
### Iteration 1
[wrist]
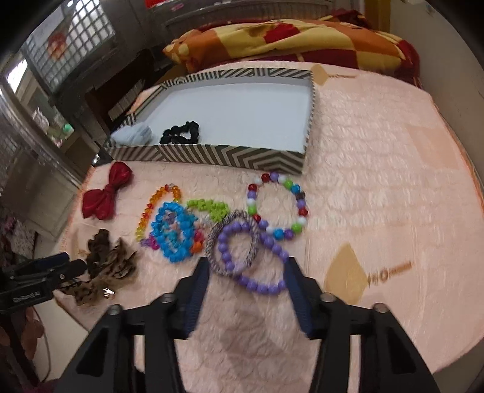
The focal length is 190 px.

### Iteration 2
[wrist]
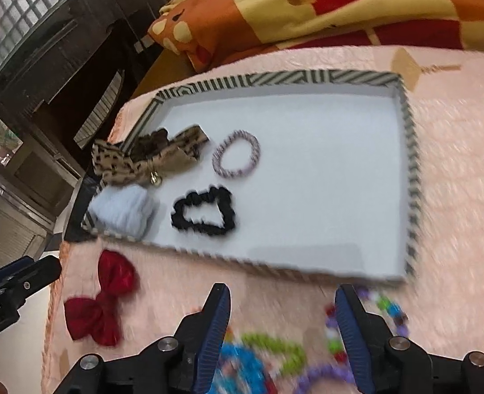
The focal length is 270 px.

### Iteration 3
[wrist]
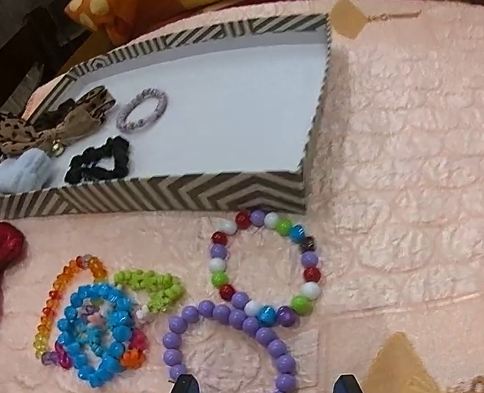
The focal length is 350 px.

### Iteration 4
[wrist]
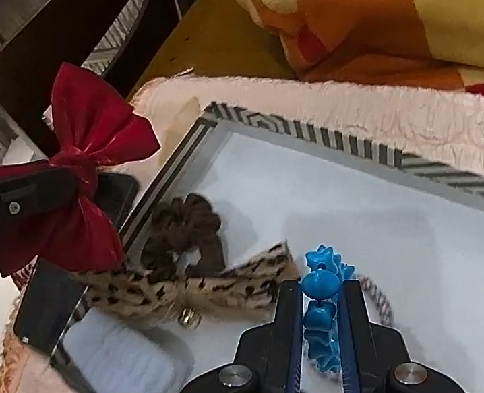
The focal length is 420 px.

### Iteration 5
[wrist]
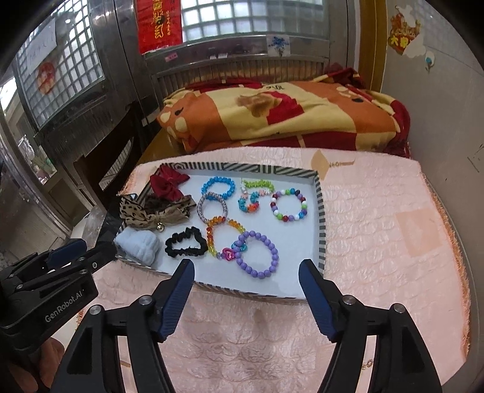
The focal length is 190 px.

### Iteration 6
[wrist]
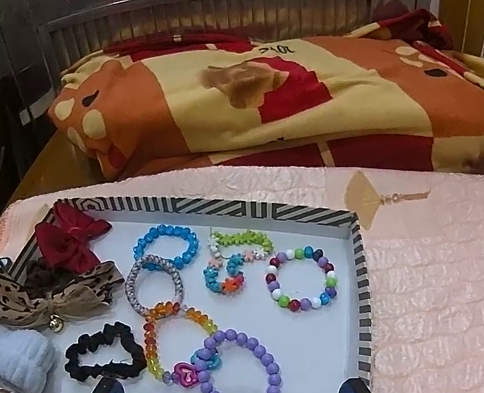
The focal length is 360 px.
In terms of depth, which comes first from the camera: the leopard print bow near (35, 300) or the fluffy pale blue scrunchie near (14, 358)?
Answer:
fluffy pale blue scrunchie
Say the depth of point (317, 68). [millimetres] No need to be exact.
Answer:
435
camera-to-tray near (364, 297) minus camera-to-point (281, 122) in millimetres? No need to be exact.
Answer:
-143
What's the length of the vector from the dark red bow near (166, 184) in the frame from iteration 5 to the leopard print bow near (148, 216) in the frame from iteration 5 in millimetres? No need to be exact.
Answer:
73
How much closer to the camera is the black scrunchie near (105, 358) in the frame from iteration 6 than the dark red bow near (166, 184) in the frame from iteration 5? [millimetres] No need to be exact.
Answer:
72
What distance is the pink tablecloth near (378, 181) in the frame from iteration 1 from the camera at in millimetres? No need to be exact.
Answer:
173
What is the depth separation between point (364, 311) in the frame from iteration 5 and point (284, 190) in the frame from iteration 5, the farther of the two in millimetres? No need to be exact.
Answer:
262
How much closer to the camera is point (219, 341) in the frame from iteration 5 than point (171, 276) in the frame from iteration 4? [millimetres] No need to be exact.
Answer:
61
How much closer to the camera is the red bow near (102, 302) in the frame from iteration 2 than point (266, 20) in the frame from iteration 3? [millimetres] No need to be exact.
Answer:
85
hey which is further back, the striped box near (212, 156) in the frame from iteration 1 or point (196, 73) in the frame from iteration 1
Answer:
point (196, 73) in the frame from iteration 1
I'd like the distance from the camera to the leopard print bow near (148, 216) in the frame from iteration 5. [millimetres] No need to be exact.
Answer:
289
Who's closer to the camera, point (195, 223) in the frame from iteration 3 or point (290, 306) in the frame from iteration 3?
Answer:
point (290, 306) in the frame from iteration 3
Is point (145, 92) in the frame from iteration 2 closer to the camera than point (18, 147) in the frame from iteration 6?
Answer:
yes
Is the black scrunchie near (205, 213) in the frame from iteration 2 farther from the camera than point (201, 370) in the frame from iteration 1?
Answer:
yes
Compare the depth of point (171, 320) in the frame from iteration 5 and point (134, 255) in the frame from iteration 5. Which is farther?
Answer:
point (134, 255) in the frame from iteration 5
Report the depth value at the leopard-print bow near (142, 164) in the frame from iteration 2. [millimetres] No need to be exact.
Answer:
299
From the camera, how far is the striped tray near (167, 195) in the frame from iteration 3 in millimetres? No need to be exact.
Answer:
211
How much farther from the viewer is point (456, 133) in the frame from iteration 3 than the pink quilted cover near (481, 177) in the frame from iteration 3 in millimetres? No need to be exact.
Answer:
29
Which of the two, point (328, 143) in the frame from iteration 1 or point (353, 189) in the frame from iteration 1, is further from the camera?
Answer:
point (328, 143) in the frame from iteration 1
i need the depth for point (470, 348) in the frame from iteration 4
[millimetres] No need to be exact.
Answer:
193
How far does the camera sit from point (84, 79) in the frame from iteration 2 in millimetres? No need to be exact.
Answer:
451
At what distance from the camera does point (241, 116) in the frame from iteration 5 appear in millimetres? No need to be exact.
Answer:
347
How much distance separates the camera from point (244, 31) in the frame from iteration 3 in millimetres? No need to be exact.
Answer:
336
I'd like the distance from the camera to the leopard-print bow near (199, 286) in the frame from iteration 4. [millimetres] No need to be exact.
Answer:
246
